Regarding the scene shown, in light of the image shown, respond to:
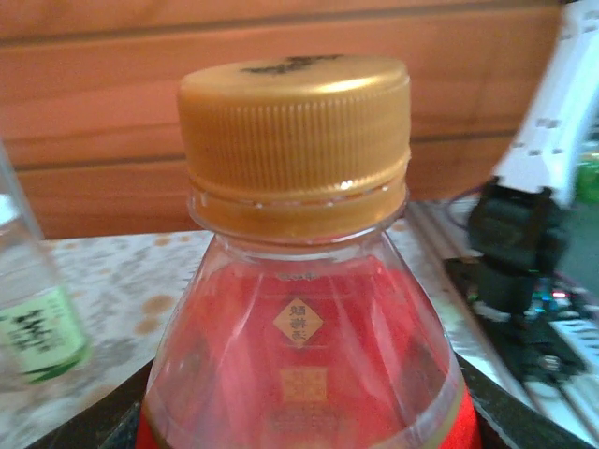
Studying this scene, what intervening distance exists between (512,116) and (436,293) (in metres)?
0.385

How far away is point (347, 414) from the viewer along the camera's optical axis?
0.200 ft

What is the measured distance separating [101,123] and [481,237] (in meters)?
0.615

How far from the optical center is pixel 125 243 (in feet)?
2.077

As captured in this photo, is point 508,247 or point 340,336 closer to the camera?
point 340,336

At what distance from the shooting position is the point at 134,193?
2.236 feet

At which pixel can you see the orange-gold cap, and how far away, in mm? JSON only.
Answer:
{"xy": [295, 140], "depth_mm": 55}

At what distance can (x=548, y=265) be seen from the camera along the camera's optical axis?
346mm

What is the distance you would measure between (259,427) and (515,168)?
370mm

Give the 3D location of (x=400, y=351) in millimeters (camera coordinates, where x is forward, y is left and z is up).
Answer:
(65, -18, -23)

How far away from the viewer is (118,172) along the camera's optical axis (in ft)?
2.180

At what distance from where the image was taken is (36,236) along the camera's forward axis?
28.19 inches

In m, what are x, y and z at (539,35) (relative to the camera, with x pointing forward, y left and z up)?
(0.577, -0.383, 0.302)

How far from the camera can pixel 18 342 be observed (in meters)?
0.315

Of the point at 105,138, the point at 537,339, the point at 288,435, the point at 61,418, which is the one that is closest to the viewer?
the point at 288,435

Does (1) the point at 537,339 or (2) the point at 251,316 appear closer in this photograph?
(2) the point at 251,316

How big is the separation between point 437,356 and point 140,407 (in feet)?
0.180

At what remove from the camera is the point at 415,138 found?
652 millimetres
